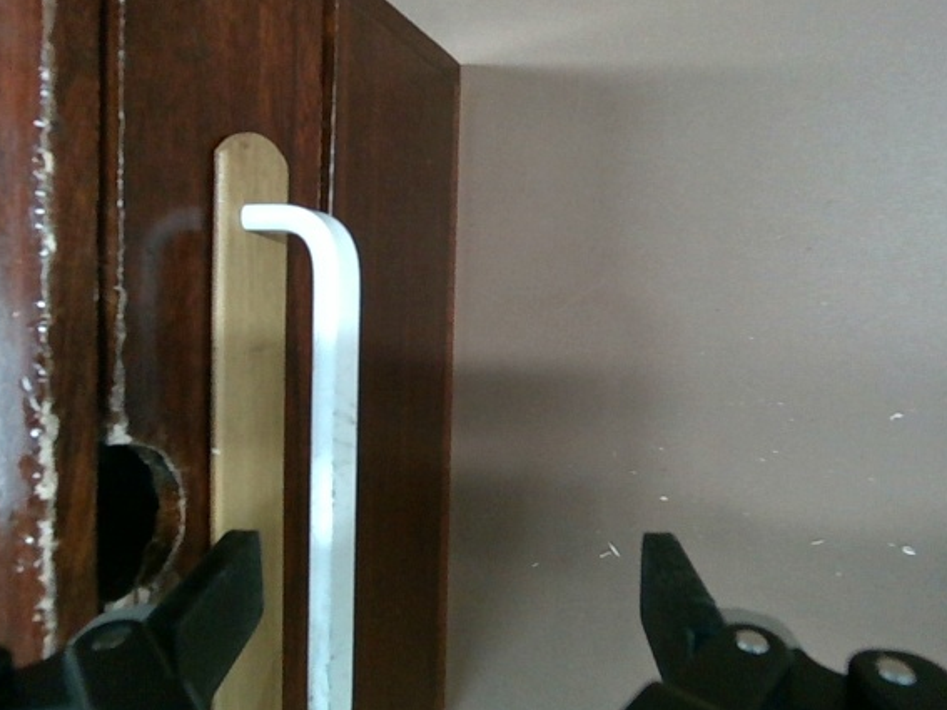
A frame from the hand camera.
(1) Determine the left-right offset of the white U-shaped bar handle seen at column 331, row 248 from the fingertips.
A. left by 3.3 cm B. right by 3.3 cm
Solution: A
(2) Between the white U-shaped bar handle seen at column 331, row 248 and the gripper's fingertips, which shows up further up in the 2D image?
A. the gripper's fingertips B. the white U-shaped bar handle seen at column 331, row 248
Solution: B
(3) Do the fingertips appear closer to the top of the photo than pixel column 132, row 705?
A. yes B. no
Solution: A
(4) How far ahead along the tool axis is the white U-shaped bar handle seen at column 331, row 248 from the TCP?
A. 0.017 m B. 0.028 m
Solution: A
